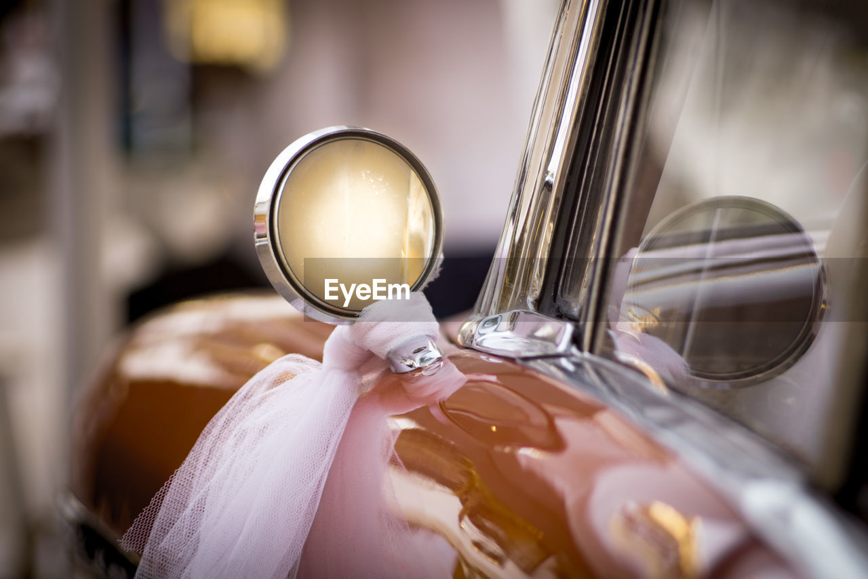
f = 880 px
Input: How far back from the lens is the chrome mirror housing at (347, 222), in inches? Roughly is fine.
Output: The range from the camera to the chrome mirror housing at (347, 222) is 21 in.
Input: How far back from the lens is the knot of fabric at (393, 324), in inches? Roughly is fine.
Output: The range from the camera to the knot of fabric at (393, 324) is 21 in.
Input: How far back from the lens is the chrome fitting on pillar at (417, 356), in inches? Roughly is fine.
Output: The range from the camera to the chrome fitting on pillar at (417, 356) is 21 in.
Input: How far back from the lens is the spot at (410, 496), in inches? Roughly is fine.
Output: The range from the camera to the spot at (410, 496) is 19 in.
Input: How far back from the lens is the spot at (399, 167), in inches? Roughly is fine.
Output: The range from the camera to the spot at (399, 167) is 22 in.
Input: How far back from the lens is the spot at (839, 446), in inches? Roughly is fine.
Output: The range from the camera to the spot at (839, 446) is 16 in.
